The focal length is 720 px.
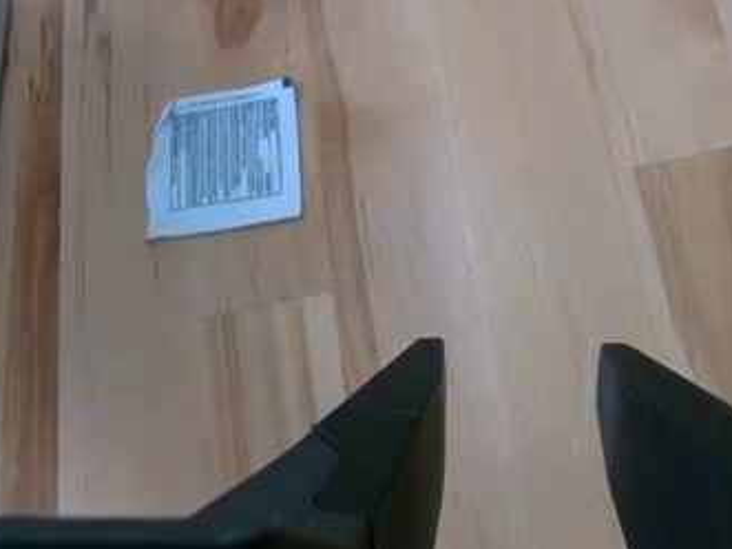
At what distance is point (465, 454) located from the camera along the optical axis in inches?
7.62

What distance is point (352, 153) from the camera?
0.750ft

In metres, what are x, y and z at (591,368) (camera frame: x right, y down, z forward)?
(0.062, 0.026, 0.191)

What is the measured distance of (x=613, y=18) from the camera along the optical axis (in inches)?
8.62

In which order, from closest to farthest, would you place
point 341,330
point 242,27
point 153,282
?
point 341,330 < point 153,282 < point 242,27

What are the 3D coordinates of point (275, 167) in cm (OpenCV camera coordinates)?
(-2.8, -3.4, 23.4)

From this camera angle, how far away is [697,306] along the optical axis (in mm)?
188

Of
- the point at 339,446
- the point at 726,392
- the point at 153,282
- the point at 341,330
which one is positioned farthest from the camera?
the point at 153,282

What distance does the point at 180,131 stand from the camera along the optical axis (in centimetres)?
24.8

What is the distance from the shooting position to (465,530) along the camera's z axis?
18.8cm

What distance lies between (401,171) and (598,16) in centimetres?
8.1

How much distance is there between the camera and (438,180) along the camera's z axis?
219mm

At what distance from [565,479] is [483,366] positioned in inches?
1.47

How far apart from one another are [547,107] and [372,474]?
0.17 m

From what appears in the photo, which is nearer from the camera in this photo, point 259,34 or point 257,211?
point 257,211

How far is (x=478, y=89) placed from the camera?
0.22 m

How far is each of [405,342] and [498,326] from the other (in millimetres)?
27

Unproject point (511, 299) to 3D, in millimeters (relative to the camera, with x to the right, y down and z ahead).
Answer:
(42, 7, 202)

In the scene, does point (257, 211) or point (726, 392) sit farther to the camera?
point (257, 211)

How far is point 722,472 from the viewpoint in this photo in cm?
6.4

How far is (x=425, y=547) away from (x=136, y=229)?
0.590 feet

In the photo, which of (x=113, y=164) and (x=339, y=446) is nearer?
(x=339, y=446)
